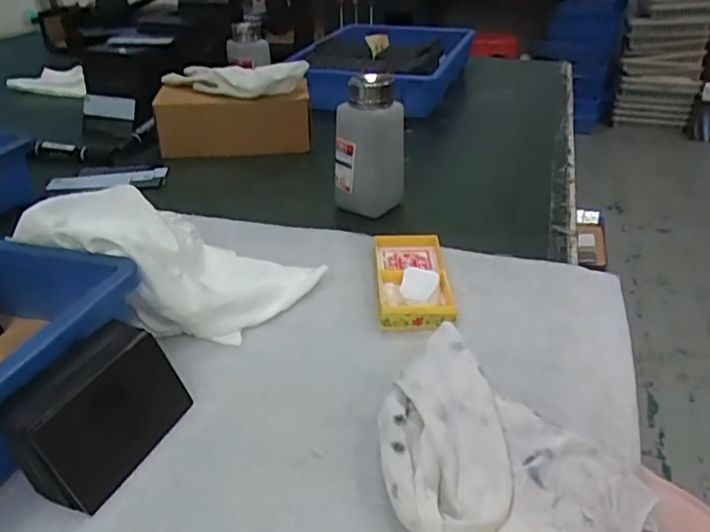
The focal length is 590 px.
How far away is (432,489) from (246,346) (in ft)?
0.541

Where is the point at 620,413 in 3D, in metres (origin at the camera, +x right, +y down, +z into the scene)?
(0.159, 0.088, 0.354)

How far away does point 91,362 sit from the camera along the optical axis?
0.313m

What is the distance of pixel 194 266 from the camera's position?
0.417 metres

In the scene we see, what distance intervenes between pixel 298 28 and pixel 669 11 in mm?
1760

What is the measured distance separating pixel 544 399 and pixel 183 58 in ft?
2.075

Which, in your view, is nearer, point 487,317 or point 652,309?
point 487,317

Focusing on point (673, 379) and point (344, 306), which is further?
point (673, 379)

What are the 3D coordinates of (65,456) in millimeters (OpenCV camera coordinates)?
(-140, 92, 286)

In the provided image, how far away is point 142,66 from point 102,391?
1.724 feet

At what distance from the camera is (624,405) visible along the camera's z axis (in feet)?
1.183

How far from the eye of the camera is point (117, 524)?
288 millimetres

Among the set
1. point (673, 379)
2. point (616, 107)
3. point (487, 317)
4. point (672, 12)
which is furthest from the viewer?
point (616, 107)

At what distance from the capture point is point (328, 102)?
2.733 feet

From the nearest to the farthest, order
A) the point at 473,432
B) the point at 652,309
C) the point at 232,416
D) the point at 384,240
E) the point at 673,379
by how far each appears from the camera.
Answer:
the point at 473,432 → the point at 232,416 → the point at 384,240 → the point at 673,379 → the point at 652,309

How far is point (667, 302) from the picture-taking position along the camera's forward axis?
1.684m

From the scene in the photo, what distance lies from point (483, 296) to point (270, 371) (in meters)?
0.172

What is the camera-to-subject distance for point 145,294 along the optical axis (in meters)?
0.380

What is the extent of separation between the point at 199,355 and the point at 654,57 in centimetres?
248.3

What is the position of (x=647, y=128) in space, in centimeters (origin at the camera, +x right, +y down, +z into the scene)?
(128.5, -60.4, 259.5)

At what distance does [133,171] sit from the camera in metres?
0.650

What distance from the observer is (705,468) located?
47.73 inches

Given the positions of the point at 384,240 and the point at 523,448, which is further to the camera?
the point at 384,240
